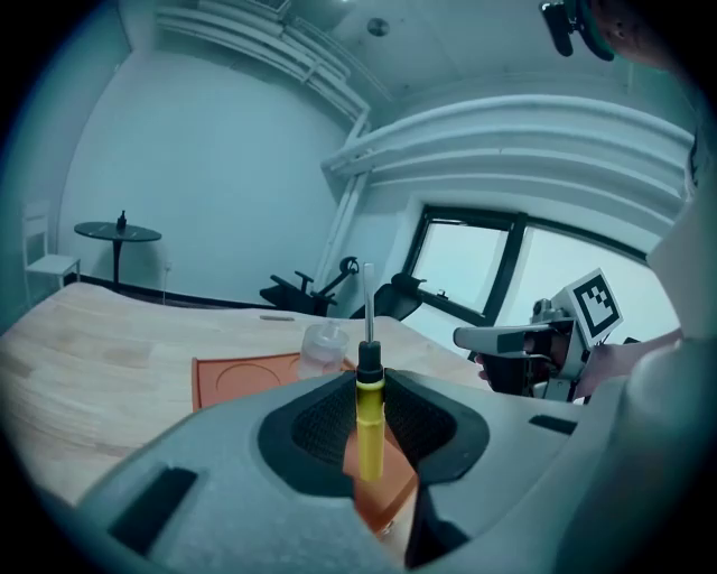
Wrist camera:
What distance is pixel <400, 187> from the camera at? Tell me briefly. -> About 158cm.
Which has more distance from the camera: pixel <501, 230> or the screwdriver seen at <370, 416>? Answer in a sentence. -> That's pixel <501, 230>.
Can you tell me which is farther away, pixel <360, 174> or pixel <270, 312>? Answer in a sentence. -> That would be pixel <360, 174>.
